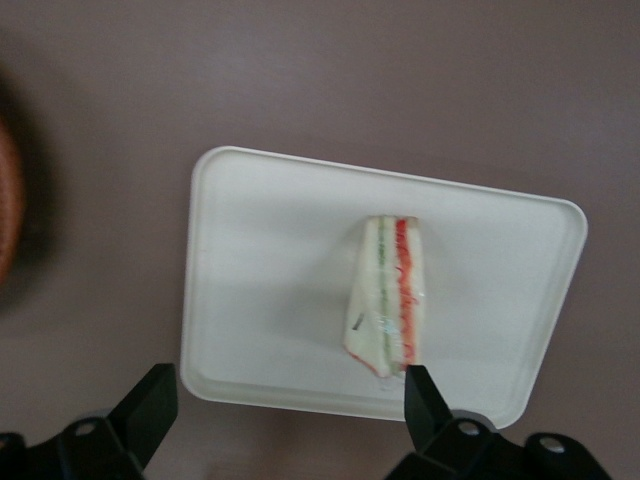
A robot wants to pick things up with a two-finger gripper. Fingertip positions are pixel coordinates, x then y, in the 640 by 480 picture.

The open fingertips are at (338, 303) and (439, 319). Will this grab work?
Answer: Yes

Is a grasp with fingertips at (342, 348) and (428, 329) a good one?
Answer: Yes

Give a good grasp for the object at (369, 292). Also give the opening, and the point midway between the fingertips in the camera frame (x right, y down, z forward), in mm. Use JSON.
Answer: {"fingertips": [[340, 299], [439, 316]], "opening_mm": 86, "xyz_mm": [57, 53, 326]}

